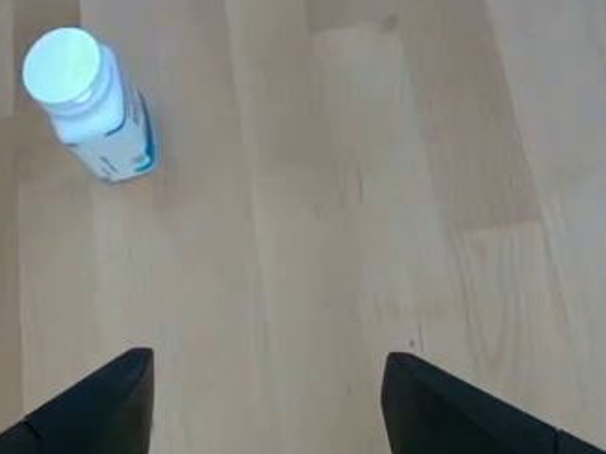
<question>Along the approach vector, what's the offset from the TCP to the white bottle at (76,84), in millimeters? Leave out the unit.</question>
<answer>187</answer>
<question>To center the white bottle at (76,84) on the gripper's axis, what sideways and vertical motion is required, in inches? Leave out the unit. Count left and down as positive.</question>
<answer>+2.9, -1.8</answer>
